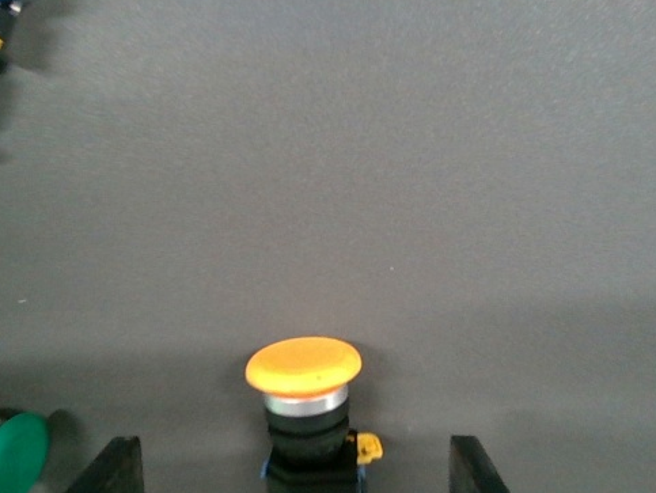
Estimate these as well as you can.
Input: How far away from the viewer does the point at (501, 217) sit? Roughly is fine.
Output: 19 centimeters.
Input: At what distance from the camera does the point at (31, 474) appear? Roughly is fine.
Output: 19 centimeters.
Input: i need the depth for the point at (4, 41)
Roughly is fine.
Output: 18 centimeters.
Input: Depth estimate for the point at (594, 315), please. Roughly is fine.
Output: 19 centimeters.
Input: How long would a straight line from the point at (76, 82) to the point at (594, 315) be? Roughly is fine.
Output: 21 centimeters.
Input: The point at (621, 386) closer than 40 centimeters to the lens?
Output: Yes.
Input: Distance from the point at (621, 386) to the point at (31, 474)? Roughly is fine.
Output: 22 centimeters.
